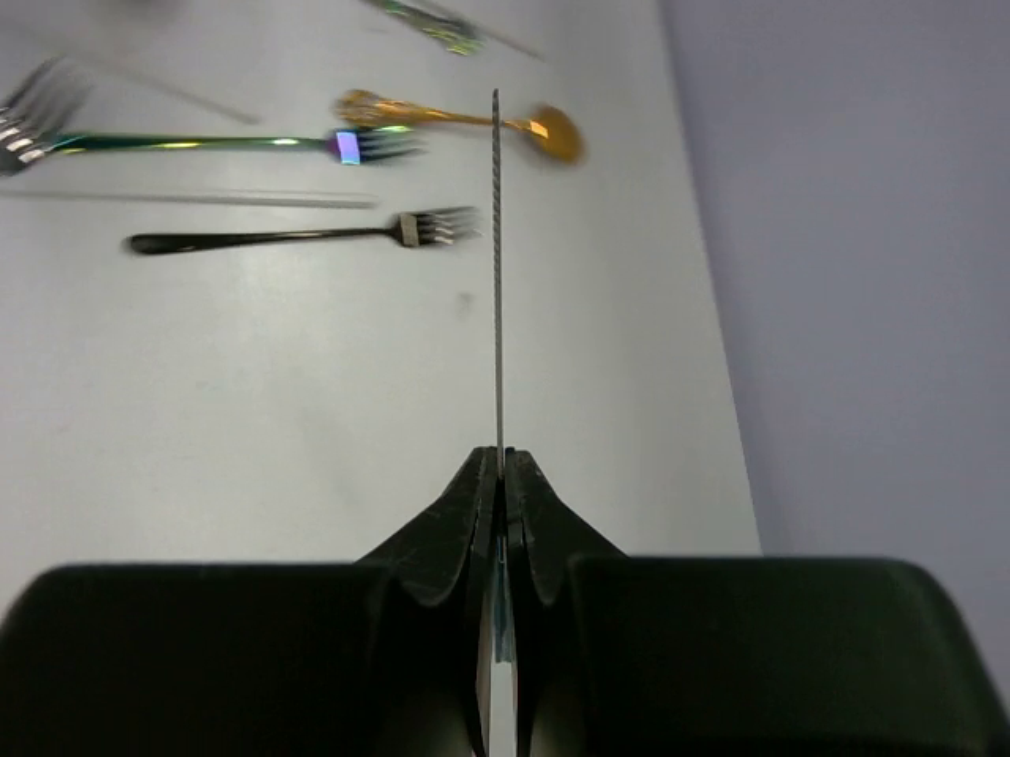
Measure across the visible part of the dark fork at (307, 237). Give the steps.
True size ~ 21.2 cm
Edges: (138, 252), (473, 224)
Size in pixels = sqrt((473 - 138)**2 + (252 - 224)**2) = 336 px
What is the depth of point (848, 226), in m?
0.475
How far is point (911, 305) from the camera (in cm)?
45.0
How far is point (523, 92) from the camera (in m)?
0.477
